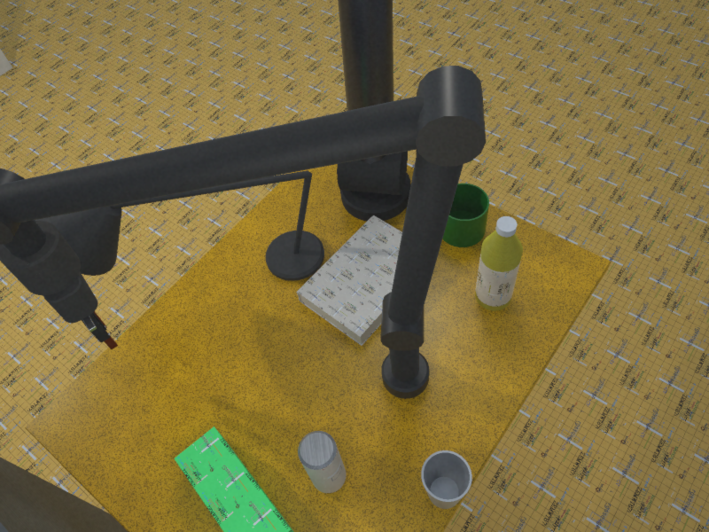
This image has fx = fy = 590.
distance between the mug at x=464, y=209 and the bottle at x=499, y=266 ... 0.26 m.
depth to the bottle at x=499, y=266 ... 0.94 m.
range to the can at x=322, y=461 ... 0.79 m.
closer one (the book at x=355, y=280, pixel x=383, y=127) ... Pixel x=383, y=127.
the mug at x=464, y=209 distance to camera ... 1.17 m.
